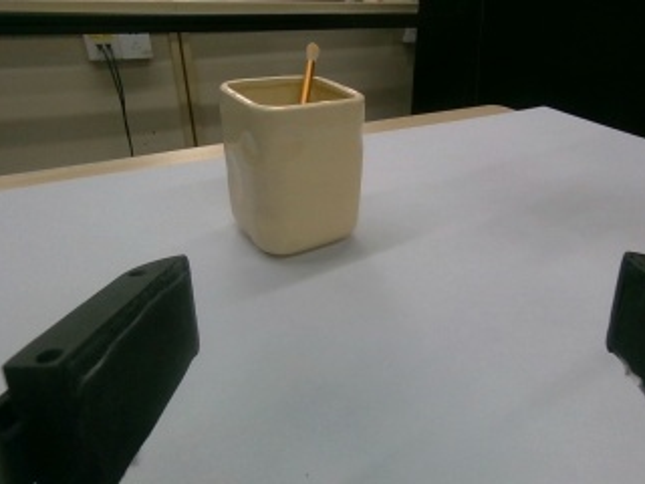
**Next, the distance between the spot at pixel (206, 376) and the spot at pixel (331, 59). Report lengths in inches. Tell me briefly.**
I'd say 65.2 inches.

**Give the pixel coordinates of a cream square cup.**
(293, 162)

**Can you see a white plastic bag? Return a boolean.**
False

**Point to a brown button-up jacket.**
I can't tell, because I don't see any brown button-up jacket.

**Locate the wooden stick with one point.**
(307, 71)

